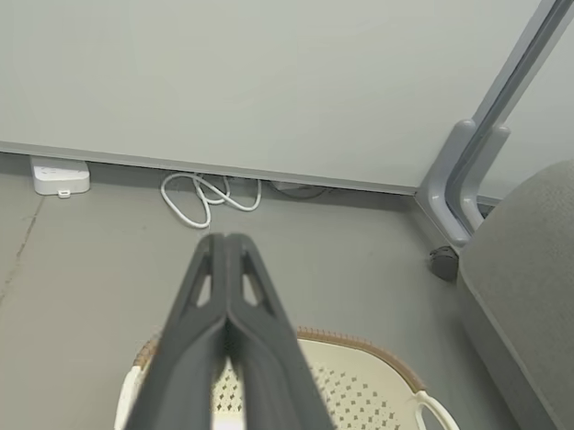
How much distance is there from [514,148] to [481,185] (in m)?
0.10

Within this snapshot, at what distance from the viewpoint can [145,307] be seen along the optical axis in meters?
0.63

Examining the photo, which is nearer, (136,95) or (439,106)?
(136,95)

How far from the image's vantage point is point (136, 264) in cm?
68.7

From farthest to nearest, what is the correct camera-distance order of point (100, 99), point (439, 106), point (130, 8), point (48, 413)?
point (439, 106), point (100, 99), point (130, 8), point (48, 413)

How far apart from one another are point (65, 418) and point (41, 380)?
0.06 m

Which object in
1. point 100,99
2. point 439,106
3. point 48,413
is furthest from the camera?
point 439,106

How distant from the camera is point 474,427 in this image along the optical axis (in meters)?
0.64

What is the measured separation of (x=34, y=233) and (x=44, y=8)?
13.30 inches

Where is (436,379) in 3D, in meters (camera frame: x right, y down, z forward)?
(0.221, 0.244, 0.686)

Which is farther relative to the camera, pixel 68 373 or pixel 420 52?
pixel 420 52

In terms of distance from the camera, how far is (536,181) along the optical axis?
2.049 ft

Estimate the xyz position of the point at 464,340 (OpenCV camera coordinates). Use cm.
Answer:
(29.2, 20.7, 76.6)

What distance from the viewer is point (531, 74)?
82.9cm

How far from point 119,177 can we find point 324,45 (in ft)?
1.47

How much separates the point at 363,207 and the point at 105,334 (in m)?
0.61

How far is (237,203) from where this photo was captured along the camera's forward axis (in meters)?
0.88

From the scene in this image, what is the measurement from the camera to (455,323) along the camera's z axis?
78.8 centimetres

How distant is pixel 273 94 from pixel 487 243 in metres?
0.40

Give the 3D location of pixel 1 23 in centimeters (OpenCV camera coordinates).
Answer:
(-40.4, -27.4, 58.8)

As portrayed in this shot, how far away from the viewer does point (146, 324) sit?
60.8 centimetres

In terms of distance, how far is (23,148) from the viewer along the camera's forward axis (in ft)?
2.36
